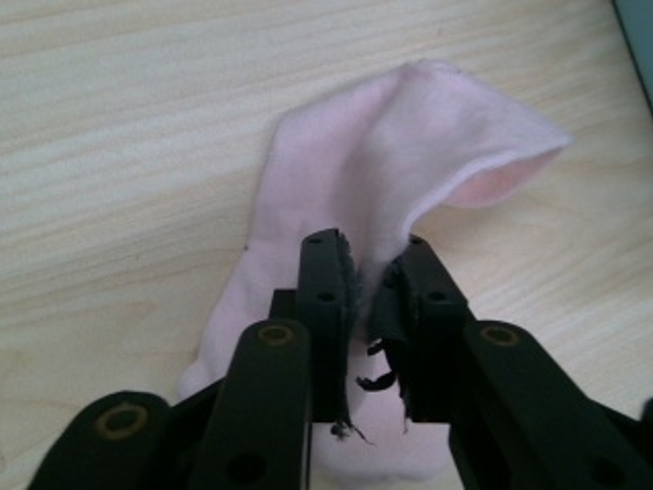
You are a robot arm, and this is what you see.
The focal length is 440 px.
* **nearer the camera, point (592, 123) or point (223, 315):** Point (223, 315).
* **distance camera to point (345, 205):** 5.3 in.
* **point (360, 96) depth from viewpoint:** 5.5 in.
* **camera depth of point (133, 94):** 5.6 in.
